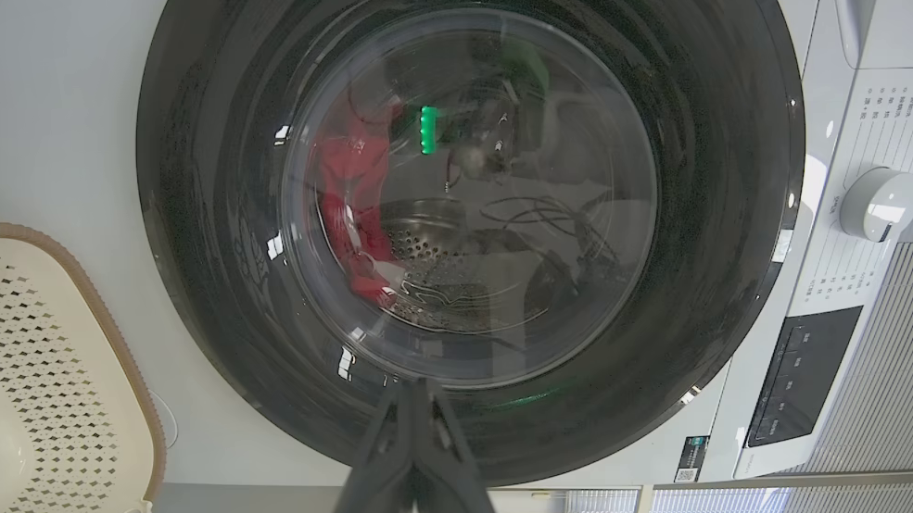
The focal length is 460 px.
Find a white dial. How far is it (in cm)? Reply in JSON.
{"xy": [880, 203], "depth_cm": 29.7}
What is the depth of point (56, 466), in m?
0.421
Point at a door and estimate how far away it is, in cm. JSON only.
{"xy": [204, 221], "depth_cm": 32.0}
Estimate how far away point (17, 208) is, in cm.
36.8
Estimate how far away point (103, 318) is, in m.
0.379
